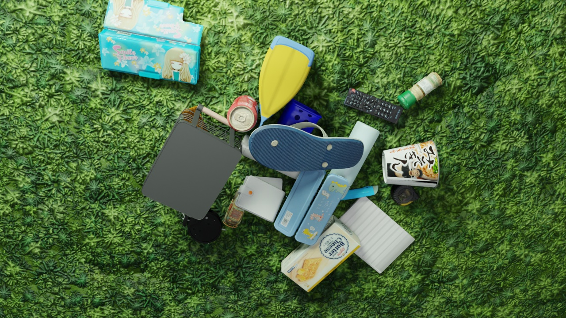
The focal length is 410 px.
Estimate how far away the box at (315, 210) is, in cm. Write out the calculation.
Edge pixels: (337, 175), (296, 240)
Physical span across the view ~ 19.6 cm
Apparent span = sqrt((337 - 296)**2 + (240 - 175)**2) = 77 px
Depth = focal length * physical span / apparent span = 410 * 19.6 / 77 = 104.4 cm
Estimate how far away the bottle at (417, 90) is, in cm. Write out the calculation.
Edge pixels: (400, 104), (439, 76)
Physical span across the view ~ 12.3 cm
Apparent span = sqrt((439 - 400)**2 + (104 - 76)**2) = 48 px
Depth = focal length * physical span / apparent span = 410 * 12.3 / 48 = 105.1 cm
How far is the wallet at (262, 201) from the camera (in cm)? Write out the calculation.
Edge pixels: (239, 187), (280, 204)
Physical span across the view ~ 11.8 cm
Apparent span = sqrt((280 - 239)**2 + (204 - 187)**2) = 44 px
Depth = focal length * physical span / apparent span = 410 * 11.8 / 44 = 110.0 cm
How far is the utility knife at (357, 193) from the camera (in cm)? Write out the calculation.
Edge pixels: (341, 199), (377, 192)
Physical span across the view ~ 9.9 cm
Apparent span = sqrt((377 - 341)**2 + (199 - 192)**2) = 37 px
Depth = focal length * physical span / apparent span = 410 * 9.9 / 37 = 109.7 cm
